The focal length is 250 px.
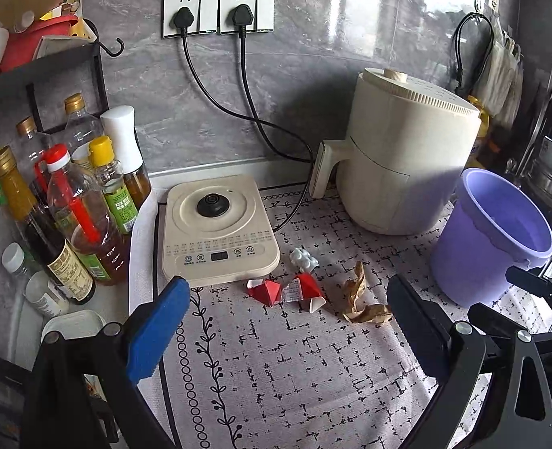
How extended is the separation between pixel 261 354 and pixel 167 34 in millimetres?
471

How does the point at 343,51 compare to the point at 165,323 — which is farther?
the point at 343,51

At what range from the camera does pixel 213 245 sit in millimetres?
359

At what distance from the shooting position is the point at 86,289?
28.5cm

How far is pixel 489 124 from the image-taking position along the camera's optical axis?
526mm

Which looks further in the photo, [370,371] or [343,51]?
[343,51]

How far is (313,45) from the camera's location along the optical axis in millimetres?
353

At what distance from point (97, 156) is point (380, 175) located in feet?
1.34

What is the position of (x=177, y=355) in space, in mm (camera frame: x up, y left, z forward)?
(-165, 124, 263)

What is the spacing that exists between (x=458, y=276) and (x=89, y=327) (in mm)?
526

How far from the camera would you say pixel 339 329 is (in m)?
0.30

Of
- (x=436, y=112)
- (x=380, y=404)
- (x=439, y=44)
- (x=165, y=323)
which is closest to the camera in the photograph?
(x=165, y=323)

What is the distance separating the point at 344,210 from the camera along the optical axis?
463 millimetres

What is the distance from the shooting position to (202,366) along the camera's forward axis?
0.26m

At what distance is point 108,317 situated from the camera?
0.28 meters

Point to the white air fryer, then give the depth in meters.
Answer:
(405,167), 0.316 meters

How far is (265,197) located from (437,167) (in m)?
0.32

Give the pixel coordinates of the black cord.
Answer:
(302, 203)

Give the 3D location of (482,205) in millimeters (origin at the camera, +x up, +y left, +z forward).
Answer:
(27, -368, 332)
